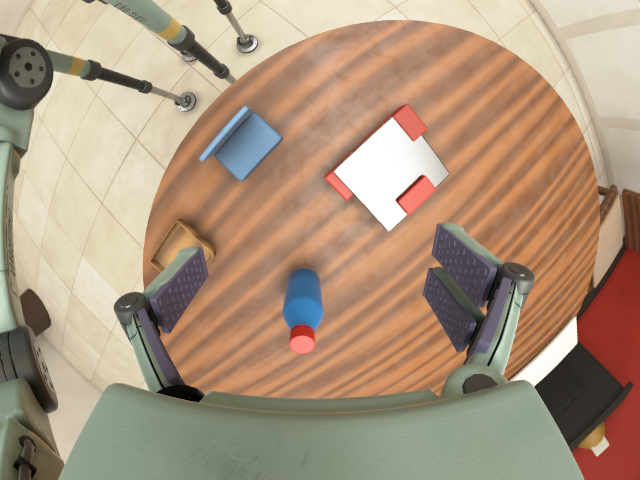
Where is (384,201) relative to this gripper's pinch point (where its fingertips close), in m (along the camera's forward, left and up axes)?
(0.242, -0.097, 0.069)

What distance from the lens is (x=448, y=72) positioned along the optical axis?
0.334m

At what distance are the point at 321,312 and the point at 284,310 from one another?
53mm

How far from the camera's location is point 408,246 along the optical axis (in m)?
0.437

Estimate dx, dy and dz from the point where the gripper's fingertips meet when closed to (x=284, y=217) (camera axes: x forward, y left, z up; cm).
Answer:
(28.1, 5.6, 4.8)

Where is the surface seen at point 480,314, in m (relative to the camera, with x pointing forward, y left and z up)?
(0.093, -0.069, -0.032)

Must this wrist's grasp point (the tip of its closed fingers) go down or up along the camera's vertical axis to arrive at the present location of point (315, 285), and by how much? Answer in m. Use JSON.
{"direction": "down", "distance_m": 0.060}

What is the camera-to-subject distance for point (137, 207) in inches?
43.66

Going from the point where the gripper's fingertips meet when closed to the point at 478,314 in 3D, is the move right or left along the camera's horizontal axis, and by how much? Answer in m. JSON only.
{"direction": "right", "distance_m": 0.069}

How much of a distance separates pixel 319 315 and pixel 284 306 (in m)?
0.052

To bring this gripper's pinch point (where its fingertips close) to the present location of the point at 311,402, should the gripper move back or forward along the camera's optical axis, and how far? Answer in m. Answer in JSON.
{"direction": "back", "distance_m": 0.091}

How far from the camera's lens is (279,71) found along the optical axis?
13.03 inches

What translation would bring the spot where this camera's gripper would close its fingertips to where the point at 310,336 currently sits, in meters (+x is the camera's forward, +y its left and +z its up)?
(0.170, 0.011, -0.107)

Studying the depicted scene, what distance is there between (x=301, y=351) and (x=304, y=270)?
15.6 cm

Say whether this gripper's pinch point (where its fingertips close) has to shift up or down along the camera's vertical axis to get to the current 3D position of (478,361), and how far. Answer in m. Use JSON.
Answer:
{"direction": "down", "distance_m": 0.017}

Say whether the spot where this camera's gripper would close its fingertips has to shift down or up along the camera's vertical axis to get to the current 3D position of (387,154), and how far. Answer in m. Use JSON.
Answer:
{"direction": "up", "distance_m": 0.135}

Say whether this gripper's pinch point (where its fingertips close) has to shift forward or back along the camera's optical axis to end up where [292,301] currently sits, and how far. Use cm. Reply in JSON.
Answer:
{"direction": "forward", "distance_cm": 22.0}

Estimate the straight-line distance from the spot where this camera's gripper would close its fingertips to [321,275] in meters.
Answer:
0.323

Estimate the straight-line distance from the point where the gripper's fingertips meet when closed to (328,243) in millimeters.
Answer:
300

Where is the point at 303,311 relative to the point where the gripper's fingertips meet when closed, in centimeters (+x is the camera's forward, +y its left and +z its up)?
(20.5, 2.1, -8.4)
